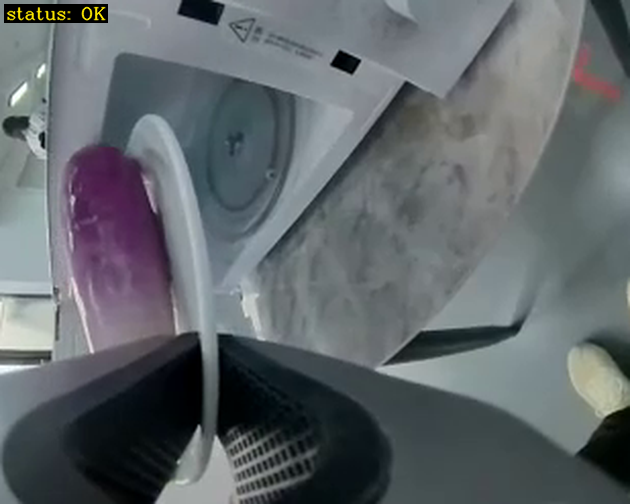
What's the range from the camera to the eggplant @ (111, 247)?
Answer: 104 mm
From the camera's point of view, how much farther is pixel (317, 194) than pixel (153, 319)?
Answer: 215 mm
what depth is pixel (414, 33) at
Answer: 143 mm
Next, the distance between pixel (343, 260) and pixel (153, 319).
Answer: 216 mm
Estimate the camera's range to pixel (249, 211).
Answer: 340 mm
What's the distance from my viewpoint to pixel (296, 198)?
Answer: 302 mm
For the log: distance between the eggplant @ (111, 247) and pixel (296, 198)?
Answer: 213 mm
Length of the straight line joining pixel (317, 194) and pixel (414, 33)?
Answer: 201 mm
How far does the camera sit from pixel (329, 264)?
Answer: 323 mm
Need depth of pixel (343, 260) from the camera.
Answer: 310 mm
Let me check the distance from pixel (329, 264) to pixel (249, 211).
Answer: 105 mm
